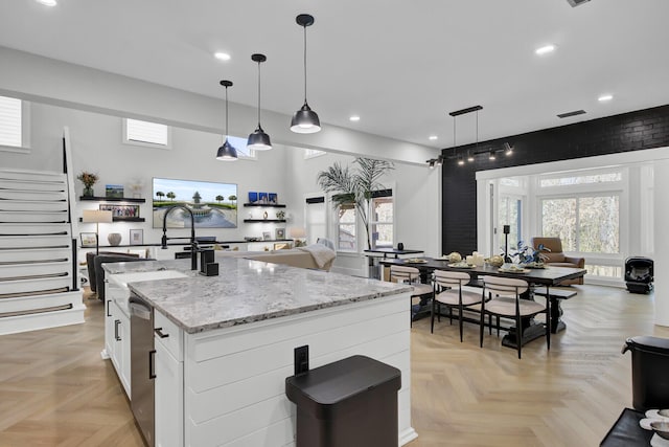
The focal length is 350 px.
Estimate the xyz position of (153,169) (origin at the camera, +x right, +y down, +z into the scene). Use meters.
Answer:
(-4.32, -1.30, 8.39)

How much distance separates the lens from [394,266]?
4.61m

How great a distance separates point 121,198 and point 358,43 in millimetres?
6935

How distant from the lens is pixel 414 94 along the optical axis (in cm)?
423

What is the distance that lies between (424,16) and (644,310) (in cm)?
536

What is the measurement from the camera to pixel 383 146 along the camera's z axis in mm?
6250

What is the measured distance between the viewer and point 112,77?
3.63 meters

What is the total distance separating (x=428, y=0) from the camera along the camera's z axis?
2.45 m

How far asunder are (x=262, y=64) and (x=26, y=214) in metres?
4.28

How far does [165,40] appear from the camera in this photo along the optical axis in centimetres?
296

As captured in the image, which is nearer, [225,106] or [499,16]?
[499,16]

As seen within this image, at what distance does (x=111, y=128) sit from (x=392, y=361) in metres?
8.38

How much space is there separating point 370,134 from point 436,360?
13.1ft

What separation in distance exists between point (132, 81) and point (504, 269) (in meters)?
4.51

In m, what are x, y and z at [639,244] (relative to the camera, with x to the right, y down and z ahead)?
(5.92, 0.41, 6.84)

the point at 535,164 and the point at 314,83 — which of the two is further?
the point at 535,164

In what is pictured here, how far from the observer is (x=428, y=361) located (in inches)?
129

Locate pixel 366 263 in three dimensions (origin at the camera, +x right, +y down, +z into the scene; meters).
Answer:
(0.74, 0.92, 8.12)

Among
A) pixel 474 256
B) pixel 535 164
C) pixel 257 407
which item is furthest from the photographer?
pixel 535 164

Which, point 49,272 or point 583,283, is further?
point 583,283

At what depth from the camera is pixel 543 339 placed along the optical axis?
12.8 feet

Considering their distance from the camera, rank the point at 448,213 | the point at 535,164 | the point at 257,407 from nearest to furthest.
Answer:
1. the point at 257,407
2. the point at 535,164
3. the point at 448,213

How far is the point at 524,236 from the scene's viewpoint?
28.2ft
